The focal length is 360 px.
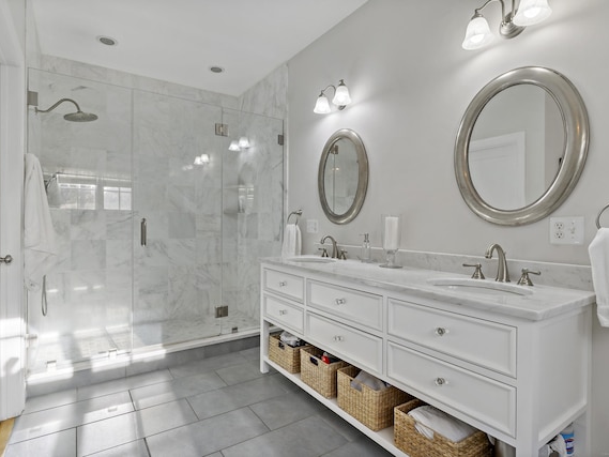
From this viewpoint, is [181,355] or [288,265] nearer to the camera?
[288,265]

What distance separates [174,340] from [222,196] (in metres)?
1.33

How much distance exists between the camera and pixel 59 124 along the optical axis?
2.82 m

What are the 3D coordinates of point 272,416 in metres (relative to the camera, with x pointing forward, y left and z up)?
(2.05, 0.19, -1.08)

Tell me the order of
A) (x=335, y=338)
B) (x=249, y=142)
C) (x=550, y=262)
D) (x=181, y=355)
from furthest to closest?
1. (x=249, y=142)
2. (x=181, y=355)
3. (x=335, y=338)
4. (x=550, y=262)

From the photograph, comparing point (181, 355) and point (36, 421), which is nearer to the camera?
point (36, 421)

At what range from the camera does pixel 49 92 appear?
2.58m

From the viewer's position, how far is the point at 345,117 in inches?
103

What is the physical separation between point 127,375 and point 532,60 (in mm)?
3085

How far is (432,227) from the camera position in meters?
2.01

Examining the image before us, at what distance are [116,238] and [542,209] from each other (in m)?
3.15

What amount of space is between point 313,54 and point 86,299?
2.85m

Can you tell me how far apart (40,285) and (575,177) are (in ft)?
9.74

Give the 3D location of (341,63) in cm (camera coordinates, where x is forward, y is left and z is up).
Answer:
(268, -28, 123)

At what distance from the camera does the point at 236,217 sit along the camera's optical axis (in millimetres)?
3460

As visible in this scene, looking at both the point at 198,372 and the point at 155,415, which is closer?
the point at 155,415

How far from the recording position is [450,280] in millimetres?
1670

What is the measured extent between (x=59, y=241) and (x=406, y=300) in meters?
2.97

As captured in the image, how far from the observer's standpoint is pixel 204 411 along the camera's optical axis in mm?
2100

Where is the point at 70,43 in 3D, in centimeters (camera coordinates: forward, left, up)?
(296, 197, 155)

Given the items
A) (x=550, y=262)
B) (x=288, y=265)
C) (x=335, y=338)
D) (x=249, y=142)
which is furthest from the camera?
(x=249, y=142)

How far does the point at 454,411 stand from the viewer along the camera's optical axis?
1.33 metres

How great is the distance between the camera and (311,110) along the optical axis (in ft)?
9.79
